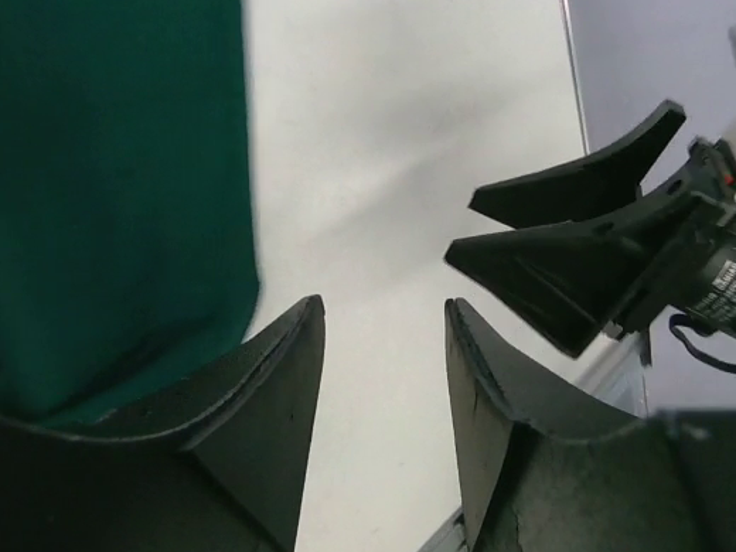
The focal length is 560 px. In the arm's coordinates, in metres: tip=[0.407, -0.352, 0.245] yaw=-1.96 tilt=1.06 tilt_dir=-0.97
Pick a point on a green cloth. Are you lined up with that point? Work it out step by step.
Green cloth: at (106, 282)
Going straight down, the gripper lands at: (118, 252)
Error right in the picture ~ -0.006 m
Error up in the picture ~ -0.017 m
Picture right, in the arm's axes = (cos(yaw), sin(yaw)) = (cos(-1.96), sin(-1.96)) = (-0.379, -0.925)
Picture up, in the arm's axes = (-sin(yaw), cos(yaw)) = (0.925, -0.379)
Move = error right * picture right + error up * picture up = -0.006 * (-0.379, -0.925) + (-0.017) * (0.925, -0.379) = (-0.013, 0.012) m
Target = tip + move = (0.407, -0.352) + (-0.013, 0.012) = (0.394, -0.340) m
Length of the move = sqrt((-0.013)**2 + 0.012**2) = 0.018 m
Lined up (within 0.02 m)? 0.018 < 0.02, so yes
